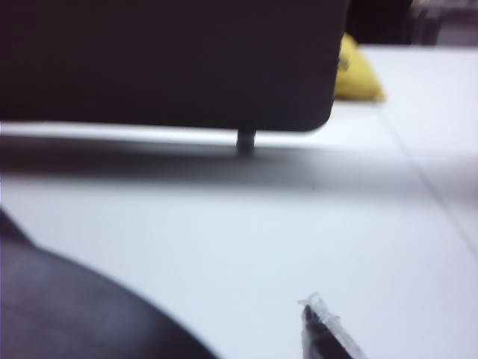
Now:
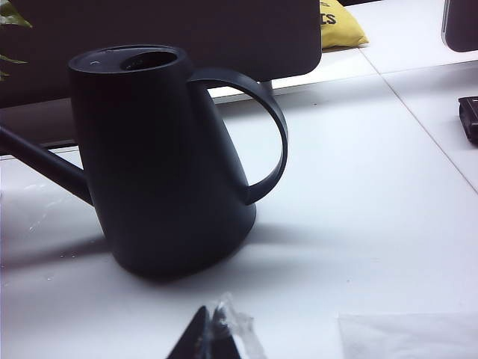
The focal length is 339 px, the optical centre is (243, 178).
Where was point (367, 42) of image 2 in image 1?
[385, 96]
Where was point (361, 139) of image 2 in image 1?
[388, 294]
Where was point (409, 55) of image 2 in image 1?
[443, 131]
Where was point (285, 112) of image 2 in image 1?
[265, 196]
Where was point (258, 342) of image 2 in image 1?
out of view
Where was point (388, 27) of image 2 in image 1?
[408, 83]
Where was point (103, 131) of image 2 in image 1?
out of view
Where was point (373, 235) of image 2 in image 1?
out of view
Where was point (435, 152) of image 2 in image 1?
out of view
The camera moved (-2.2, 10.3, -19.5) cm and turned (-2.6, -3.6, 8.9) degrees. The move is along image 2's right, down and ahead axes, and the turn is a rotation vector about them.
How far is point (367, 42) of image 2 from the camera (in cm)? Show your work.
Same point in image 1: (385, 96)
Lens distortion: small
Without the rotation = (385, 96) rotated by (2.6, 3.6, -8.9) degrees = (396, 53)
Parallax in x = 396 - 367 = 29 px
Pixels from centre = 396 - 243 = 153 px
Depth = (focal length × move right - pixels from centre × move ahead) / parallax = (339 × (-2.2) - 153 × (-19.5)) / 29 = (-745.8 - (-2983.5)) / 29 = 2237.7 / 29 = 77.2 cm
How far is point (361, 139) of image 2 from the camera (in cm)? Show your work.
Same point in image 1: (388, 294)
Lens distortion: small
Without the rotation = (388, 294) rotated by (2.6, 3.6, -8.9) degrees = (427, 255)
Parallax in y = 255 - 139 = 116 px
Pixels from centre = 255 - 178 = 77 px
Depth = (focal length × move down - pixels from centre × move ahead) / parallax = (339 × 10.3 - 77 × (-19.5)) / 116 = (3491.7 - (-1501.5)) / 116 = 4993.2 / 116 = 43.0 cm
